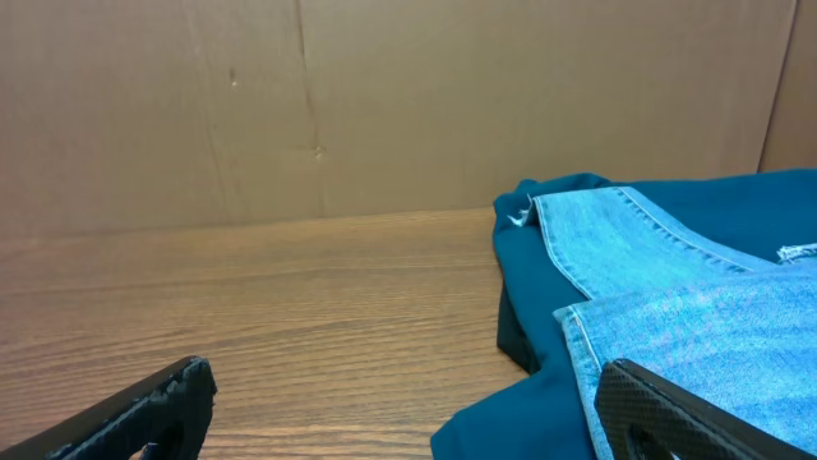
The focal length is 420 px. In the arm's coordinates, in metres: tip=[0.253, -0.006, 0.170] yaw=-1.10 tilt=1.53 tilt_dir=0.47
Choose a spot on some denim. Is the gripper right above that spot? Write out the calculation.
Denim: at (698, 311)
Spot straight below the gripper: below the picture
Error right in the picture ≈ 0.194 m
Error up in the picture ≈ 0.158 m
Picture right, in the arm's axes = (cos(yaw), sin(yaw)) = (cos(-1.10), sin(-1.10)) = (0.454, -0.891)
Picture up, in the arm's axes = (-sin(yaw), cos(yaw)) = (0.891, 0.454)
Move = error right × picture right + error up × picture up = 0.194 × (0.454, -0.891) + 0.158 × (0.891, 0.454) = (0.229, -0.101) m
New position = tip + move = (0.253, -0.006) + (0.229, -0.101) = (0.482, -0.107) m
Length of the move = √(0.229² + (-0.101)²) = 0.250 m
Lined up (within 0.02 m)? 0.250 ≥ 0.02, so no
